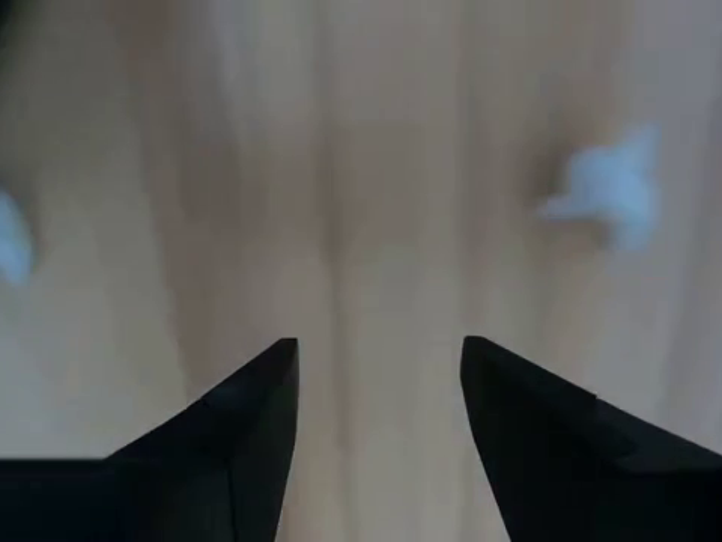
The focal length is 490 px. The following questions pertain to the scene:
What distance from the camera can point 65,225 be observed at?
0.455ft

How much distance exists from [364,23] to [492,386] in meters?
0.087

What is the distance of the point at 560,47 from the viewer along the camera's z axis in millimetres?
116

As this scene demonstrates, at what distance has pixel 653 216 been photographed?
0.130 m

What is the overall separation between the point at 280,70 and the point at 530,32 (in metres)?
0.060

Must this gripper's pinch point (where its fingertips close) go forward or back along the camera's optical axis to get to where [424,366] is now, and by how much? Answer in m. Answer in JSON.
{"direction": "forward", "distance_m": 0.041}

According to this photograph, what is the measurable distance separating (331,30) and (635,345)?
0.120 metres

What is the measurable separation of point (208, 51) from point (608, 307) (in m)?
0.127

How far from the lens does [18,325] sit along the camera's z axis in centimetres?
15.3

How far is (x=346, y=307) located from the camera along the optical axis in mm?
144

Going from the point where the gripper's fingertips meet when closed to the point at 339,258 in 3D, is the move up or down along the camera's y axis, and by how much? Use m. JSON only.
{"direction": "up", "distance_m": 0.022}

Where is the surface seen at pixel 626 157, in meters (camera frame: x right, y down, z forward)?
(0.066, -0.028, 0.124)

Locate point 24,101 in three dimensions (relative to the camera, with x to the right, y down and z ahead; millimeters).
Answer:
(-91, -46, 126)

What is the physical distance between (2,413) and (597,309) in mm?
202

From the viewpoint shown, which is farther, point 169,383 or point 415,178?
point 169,383

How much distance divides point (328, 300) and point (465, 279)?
40 mm

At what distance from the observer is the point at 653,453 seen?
60 millimetres

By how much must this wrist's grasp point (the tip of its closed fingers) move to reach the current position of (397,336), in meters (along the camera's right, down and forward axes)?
(0.006, 0.001, 0.037)

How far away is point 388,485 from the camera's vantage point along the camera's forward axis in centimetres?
16.9

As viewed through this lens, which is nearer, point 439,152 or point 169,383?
point 439,152

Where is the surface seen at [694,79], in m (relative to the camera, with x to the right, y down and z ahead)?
(0.078, -0.045, 0.117)

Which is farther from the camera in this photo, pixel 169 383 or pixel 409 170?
pixel 169 383

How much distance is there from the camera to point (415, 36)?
0.117 meters

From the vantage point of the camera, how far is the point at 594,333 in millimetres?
143

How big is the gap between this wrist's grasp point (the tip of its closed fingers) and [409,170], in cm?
4.9
